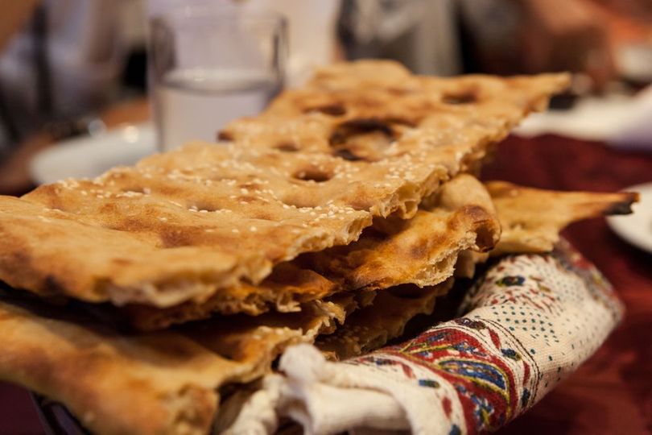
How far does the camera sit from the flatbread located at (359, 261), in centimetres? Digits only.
50.1
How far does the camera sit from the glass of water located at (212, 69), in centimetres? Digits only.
76.2
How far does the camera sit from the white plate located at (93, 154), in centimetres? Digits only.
79.0
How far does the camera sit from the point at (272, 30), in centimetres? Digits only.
74.4
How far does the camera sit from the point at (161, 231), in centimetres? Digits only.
48.5
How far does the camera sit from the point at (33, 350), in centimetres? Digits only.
45.5
